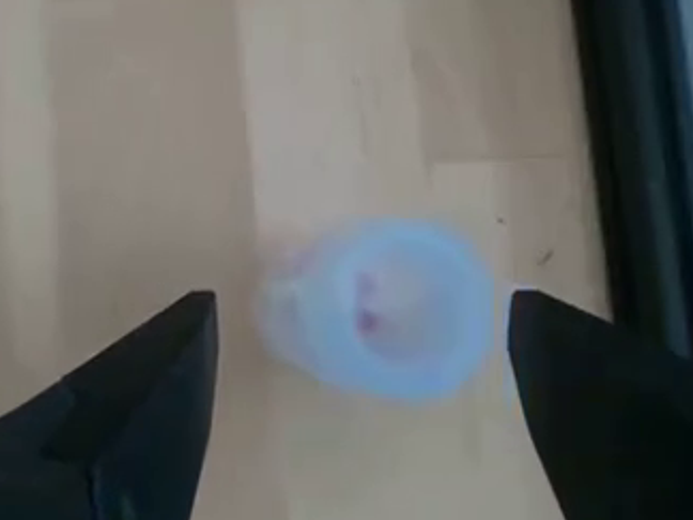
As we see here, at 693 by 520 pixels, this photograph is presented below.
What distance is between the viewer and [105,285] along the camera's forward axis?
158 mm

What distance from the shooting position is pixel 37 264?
0.15 m

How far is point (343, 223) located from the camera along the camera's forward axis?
177 millimetres

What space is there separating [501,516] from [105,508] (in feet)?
0.47

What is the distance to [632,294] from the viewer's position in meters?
0.20

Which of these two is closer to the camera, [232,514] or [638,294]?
[232,514]

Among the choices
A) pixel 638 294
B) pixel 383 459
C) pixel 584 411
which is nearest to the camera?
pixel 584 411

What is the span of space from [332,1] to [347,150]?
0.04 m

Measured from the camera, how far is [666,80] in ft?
0.62

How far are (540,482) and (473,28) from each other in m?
0.12

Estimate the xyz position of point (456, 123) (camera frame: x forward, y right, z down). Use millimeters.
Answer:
(189, 30, -38)

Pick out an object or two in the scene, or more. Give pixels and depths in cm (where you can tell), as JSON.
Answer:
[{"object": "black rail", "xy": [619, 118], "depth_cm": 19.6}, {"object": "small clear bottle", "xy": [381, 309]}]

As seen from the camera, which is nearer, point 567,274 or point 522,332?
point 522,332

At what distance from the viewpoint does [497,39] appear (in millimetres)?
195

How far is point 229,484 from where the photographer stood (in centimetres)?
16.4

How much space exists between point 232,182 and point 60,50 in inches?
2.04

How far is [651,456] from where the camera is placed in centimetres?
7.4

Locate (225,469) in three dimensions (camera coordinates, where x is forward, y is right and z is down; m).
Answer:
(0.164, -0.029, 0.049)
